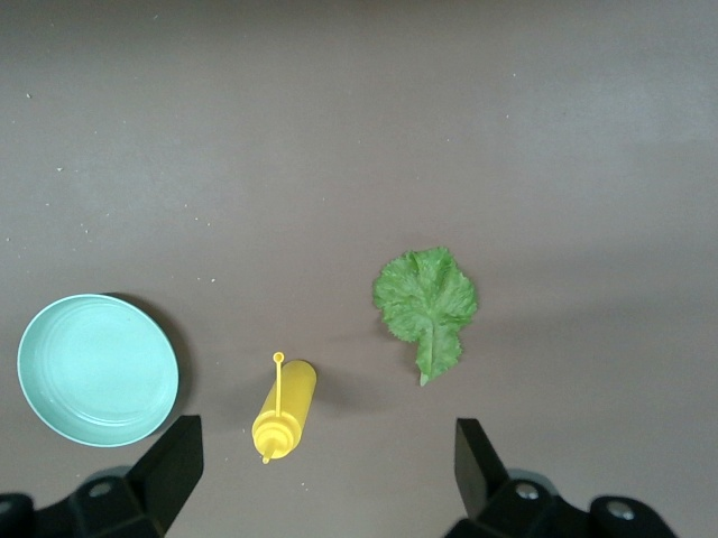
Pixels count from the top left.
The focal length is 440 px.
**Suppose the camera faces due south. Is the lettuce leaf at (424, 297) on the east or west side of the yellow squeeze bottle at (277, 426)?**
west

**If you spun the picture half a turn, which of the yellow squeeze bottle at (277, 426) or the lettuce leaf at (424, 297) would sit lower in the frame?**
the lettuce leaf

**Which direction, right or left from the camera's perspective, does the yellow squeeze bottle at (277, 426) travel if someone pushes it directly away from the lettuce leaf at (424, 297)?**
left

